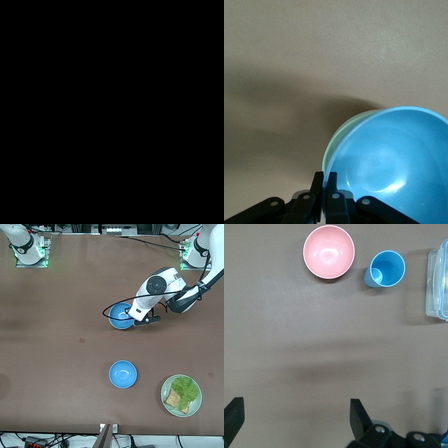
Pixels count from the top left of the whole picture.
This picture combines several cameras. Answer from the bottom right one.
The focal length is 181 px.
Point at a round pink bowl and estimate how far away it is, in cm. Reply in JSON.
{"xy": [328, 252], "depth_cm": 51.0}
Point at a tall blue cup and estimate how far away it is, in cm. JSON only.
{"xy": [385, 269], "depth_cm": 49.6}
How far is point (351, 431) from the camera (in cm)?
58.6
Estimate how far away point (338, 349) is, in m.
0.554
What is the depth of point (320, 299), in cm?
53.8
